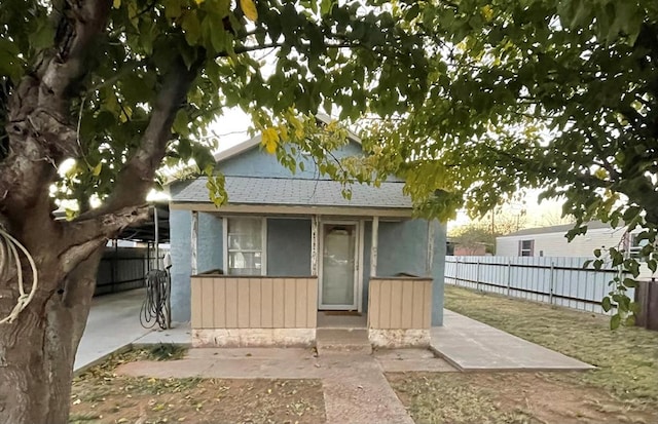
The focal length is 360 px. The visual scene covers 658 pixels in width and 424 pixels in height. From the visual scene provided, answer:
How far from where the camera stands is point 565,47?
2.25 metres

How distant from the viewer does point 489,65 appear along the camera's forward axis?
9.91ft

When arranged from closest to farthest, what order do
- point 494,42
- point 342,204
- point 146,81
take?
point 146,81 → point 494,42 → point 342,204

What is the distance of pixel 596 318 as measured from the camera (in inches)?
376

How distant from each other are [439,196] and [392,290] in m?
3.78

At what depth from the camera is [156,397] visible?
4.27m

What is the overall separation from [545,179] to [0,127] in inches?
120

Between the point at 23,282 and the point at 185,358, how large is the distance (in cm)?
505

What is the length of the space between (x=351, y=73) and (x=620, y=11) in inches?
44.9

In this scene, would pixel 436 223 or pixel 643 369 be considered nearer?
pixel 643 369

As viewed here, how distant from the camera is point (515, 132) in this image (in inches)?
145

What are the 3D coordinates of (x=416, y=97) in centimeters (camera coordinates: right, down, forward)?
(47, -62, 192)

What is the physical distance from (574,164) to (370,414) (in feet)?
10.7

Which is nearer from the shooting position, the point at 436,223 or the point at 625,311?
the point at 625,311

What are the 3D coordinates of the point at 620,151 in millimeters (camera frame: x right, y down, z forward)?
(1595, -332, 1948)

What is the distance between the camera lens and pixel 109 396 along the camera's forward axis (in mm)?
4266

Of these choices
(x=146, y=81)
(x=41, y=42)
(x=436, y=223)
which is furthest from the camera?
(x=436, y=223)

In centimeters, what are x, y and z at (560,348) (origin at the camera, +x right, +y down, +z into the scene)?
(428, 252, 657)

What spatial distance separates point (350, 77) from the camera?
74.4 inches

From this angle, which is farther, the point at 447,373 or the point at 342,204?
the point at 342,204

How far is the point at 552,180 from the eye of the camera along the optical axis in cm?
227

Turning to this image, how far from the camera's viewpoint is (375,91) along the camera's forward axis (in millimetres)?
2021

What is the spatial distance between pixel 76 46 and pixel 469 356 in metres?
6.29
